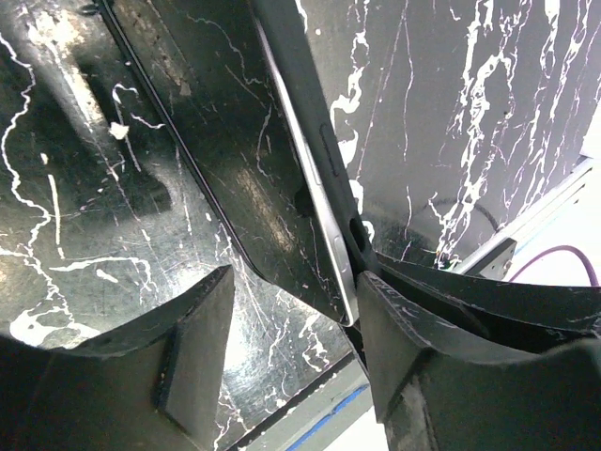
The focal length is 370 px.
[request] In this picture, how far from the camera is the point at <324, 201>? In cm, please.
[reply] 11.4
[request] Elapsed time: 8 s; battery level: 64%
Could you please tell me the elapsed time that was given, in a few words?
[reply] 8 s
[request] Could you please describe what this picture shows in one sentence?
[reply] A close-up view shows black gripper fingers next to a dark, flat object with a silvery edge strip, over a glossy black surface with white marble-like veins.
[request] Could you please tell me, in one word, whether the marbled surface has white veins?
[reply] Yes
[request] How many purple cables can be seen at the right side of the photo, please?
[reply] One purple cable
